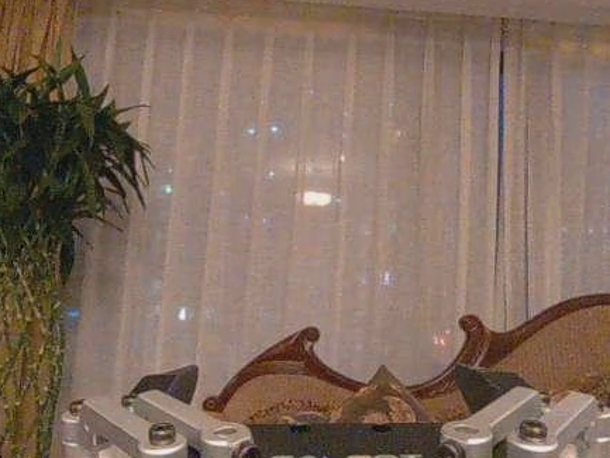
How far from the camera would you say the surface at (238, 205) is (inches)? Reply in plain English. From the viewpoint of this photo, the surface at (238, 205) is 102.8 in away.
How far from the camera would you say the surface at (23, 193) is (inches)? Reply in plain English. From the viewpoint of this photo, the surface at (23, 193) is 65.5 in away.
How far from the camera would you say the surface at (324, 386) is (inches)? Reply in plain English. From the viewpoint of this photo, the surface at (324, 386) is 73.9 in away.
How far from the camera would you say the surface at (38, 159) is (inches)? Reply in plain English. From the viewpoint of this photo, the surface at (38, 159) is 69.8 in away.
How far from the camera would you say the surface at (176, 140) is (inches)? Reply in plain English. From the viewpoint of this photo, the surface at (176, 140) is 104.0 in away.
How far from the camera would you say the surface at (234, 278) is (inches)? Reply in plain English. From the viewpoint of this photo, the surface at (234, 278) is 101.2 in away.
